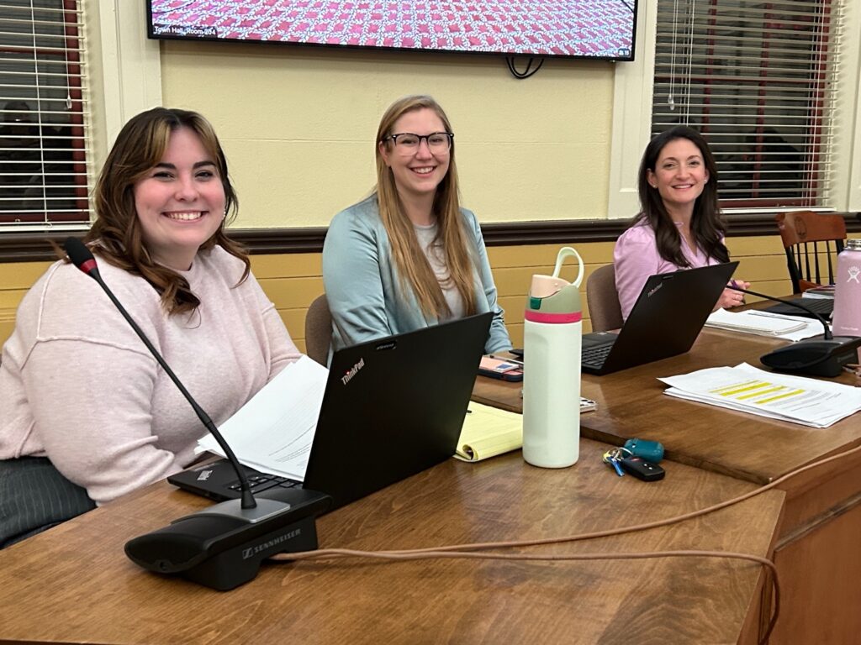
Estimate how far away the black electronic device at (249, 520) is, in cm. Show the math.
Edges: (63, 244), (321, 514)
Actual size parallel to the image plane ~ 39.0 cm
Size in pixels = sqrt((321 - 63)**2 + (514 - 244)**2) = 373 px
Focal length ~ 880 px
Depth = focal length * actual size / size in pixels = 880 * 39.0 / 373 = 92.0 cm
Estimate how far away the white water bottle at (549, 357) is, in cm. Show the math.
Edges: (561, 248), (557, 468)
Actual size parallel to the image plane ~ 29.9 cm
Size in pixels = sqrt((561 - 557)**2 + (468 - 248)**2) = 220 px
Depth = focal length * actual size / size in pixels = 880 * 29.9 / 220 = 119.6 cm
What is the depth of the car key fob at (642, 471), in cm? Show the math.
Edges: (619, 462), (664, 477)
Actual size parallel to the image plane ~ 6.6 cm
Size in pixels = sqrt((664 - 619)**2 + (477 - 462)**2) = 47 px
Depth = focal length * actual size / size in pixels = 880 * 6.6 / 47 = 123.6 cm
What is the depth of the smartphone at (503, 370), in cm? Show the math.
Edges: (479, 365), (523, 372)
Actual size parallel to the image plane ~ 8.9 cm
Size in pixels = sqrt((523 - 479)**2 + (372 - 365)**2) = 45 px
Depth = focal length * actual size / size in pixels = 880 * 8.9 / 45 = 174.0 cm
